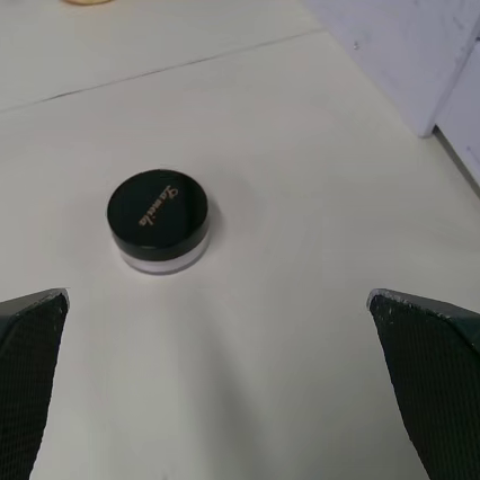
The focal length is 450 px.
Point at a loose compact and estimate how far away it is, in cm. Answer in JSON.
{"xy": [159, 219], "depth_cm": 23.7}
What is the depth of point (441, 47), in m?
0.237
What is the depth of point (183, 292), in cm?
23.6
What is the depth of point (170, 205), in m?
0.241
